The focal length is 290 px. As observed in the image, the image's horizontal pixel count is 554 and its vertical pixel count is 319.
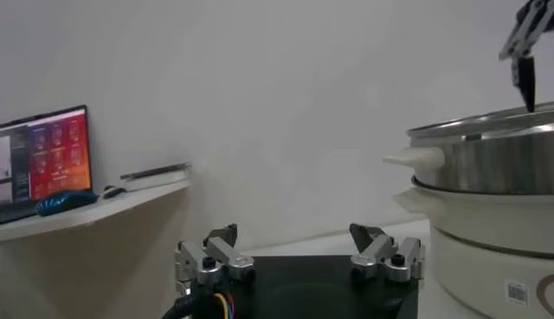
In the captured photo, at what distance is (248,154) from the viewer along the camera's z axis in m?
0.71

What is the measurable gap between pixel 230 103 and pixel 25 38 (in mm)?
577

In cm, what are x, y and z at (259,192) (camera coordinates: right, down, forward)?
(-4.4, 6.9, 71.1)

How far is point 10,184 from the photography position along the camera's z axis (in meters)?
0.73

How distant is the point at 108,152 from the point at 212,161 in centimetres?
28.1

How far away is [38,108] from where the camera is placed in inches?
29.74

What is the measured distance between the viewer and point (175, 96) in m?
0.71

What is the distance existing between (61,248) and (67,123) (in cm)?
34.2

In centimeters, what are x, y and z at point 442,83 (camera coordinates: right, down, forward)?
(38.0, -18.4, 65.0)

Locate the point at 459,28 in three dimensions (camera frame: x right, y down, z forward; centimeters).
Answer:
(41.0, -30.5, 63.7)

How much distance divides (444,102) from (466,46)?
132 mm

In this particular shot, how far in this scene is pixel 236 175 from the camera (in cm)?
71.3

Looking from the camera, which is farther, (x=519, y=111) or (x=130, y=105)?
(x=130, y=105)

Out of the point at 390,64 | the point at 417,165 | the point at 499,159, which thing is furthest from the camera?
the point at 390,64

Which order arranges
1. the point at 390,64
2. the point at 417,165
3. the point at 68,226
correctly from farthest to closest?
the point at 390,64, the point at 68,226, the point at 417,165

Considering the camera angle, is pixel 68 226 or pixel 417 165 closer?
pixel 417 165

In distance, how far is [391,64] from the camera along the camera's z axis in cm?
65.7

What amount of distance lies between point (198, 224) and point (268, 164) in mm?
241

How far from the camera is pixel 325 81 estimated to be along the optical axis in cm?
67.4

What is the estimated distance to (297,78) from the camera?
2.233 feet

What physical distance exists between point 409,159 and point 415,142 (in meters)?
0.05

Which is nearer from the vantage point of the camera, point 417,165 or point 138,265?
point 417,165

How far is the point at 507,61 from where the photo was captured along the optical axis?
2.084 ft
